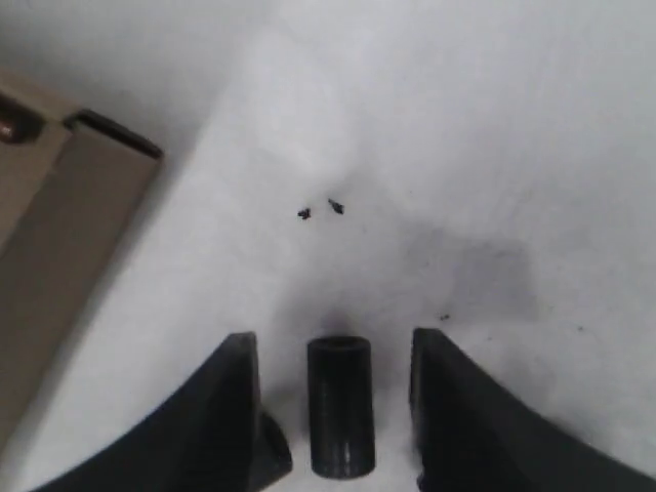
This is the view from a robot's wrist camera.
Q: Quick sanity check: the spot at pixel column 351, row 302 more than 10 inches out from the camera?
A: No.
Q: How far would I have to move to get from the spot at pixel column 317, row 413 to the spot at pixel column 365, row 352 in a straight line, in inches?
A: 0.9 inches.
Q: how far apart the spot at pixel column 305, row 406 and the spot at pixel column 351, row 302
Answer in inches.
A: 1.5 inches.
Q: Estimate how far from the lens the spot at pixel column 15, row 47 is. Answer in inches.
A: 6.9 inches.
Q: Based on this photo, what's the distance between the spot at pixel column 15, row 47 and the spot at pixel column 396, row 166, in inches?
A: 5.4 inches.
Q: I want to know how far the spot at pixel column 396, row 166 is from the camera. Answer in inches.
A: 6.7 inches.
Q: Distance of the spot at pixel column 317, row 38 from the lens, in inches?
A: 6.8 inches.
